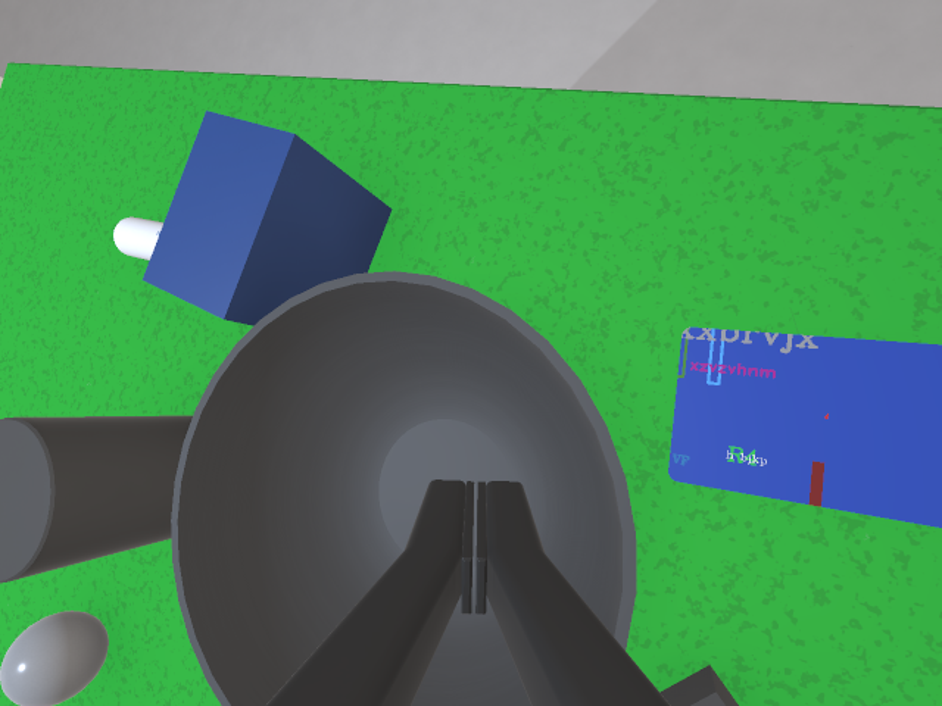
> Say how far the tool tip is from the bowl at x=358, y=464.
Approximately 3.9 inches
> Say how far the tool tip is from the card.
Approximately 4.5 inches
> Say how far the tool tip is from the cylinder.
Approximately 5.9 inches
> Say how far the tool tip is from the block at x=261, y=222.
Approximately 4.5 inches
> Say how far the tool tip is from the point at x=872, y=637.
Approximately 5.2 inches
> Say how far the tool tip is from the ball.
Approximately 9.4 inches
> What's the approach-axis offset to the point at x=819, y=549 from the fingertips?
Approximately 1.2 inches
